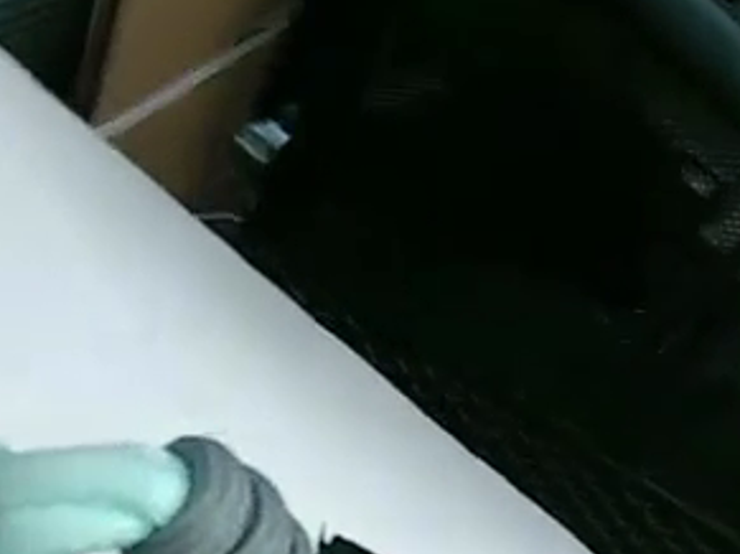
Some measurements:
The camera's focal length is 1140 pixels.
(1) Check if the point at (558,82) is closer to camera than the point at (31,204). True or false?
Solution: False.
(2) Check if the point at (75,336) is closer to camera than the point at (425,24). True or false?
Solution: True.
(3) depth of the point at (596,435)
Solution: 61.4 centimetres.
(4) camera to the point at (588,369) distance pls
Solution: 59.7 centimetres.
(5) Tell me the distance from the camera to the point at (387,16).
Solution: 55.6 centimetres.
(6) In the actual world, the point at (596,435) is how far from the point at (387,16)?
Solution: 24.2 centimetres.
